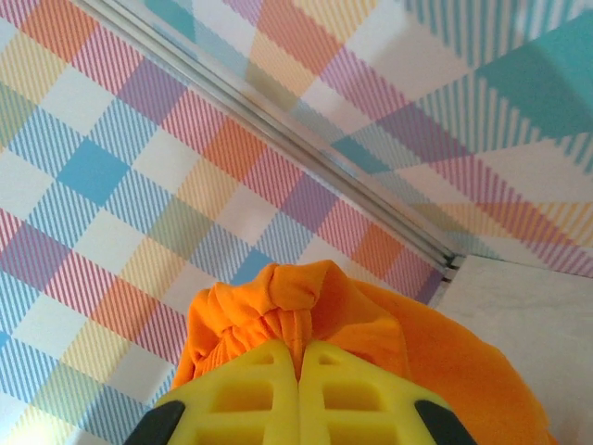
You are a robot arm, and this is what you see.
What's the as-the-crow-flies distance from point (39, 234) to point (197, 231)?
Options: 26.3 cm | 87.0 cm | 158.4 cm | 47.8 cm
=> 26.3 cm
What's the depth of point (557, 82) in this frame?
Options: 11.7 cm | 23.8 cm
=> 23.8 cm
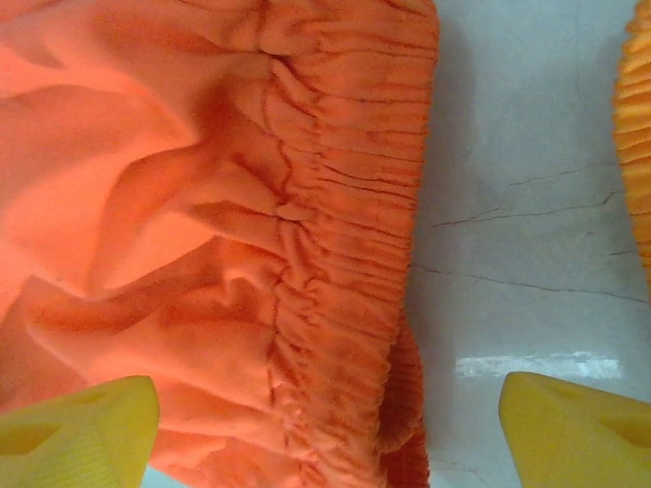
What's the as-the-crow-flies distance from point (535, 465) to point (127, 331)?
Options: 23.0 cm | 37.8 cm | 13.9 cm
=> 13.9 cm
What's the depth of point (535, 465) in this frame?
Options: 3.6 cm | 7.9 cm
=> 7.9 cm
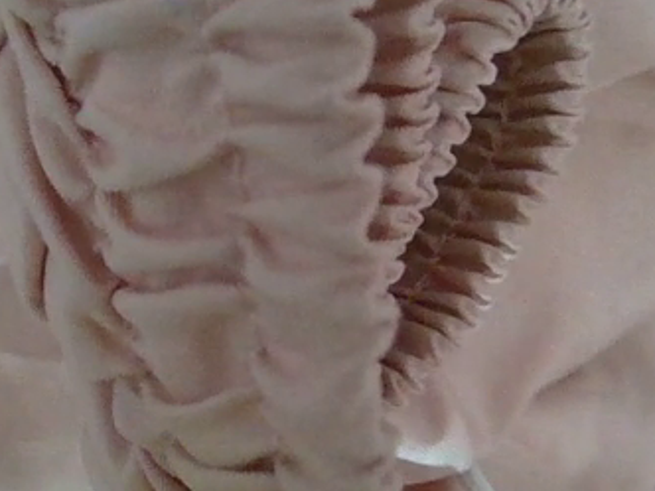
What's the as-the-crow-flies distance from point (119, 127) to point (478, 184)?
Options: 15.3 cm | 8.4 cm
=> 8.4 cm
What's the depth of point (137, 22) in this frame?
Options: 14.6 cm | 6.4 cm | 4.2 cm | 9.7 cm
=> 6.4 cm
